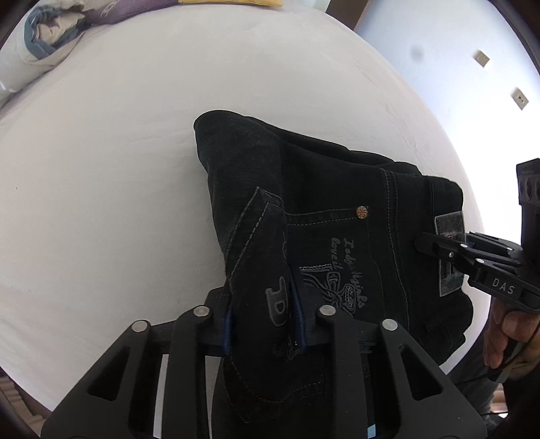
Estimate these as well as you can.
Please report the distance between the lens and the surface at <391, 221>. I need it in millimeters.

164 mm.

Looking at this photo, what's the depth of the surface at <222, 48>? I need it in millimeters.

273 mm.

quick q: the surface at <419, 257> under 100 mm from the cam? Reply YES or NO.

NO.

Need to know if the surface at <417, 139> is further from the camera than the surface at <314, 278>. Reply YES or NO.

YES.

